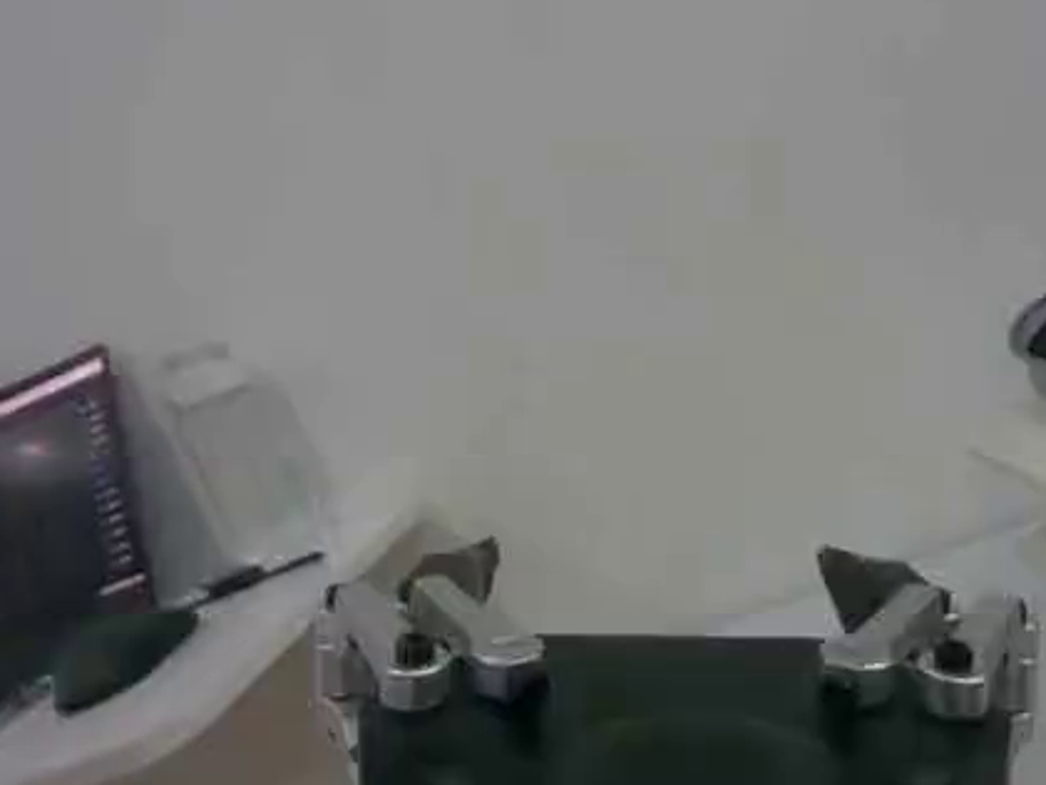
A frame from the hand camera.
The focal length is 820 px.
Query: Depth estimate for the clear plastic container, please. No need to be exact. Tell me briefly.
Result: 30 in from the camera.
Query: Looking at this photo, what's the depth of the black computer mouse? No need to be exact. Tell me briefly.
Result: Approximately 21 in.
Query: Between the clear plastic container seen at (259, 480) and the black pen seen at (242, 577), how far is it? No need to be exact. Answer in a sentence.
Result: I'd say 4 in.
